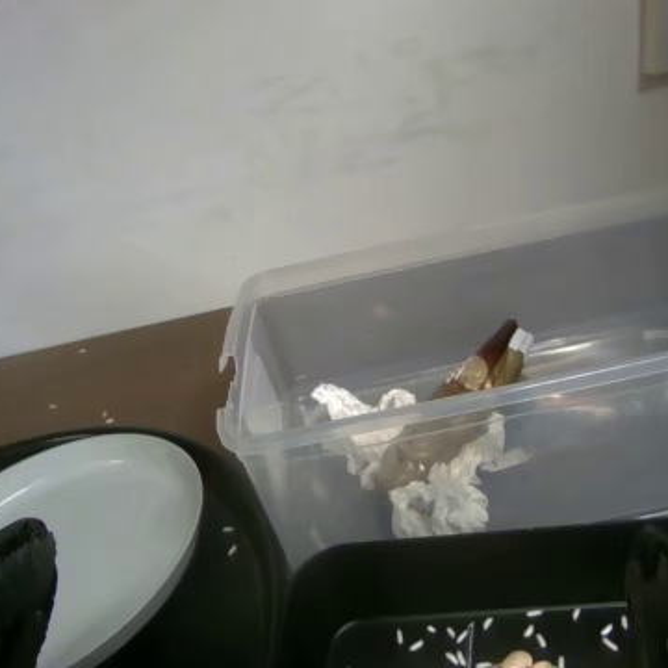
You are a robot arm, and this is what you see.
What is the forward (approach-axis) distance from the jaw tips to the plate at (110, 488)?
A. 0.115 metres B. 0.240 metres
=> B. 0.240 metres
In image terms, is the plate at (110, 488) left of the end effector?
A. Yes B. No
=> A. Yes
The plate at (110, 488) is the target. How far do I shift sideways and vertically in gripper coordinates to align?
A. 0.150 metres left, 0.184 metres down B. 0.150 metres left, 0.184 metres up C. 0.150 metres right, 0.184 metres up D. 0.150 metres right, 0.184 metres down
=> A. 0.150 metres left, 0.184 metres down
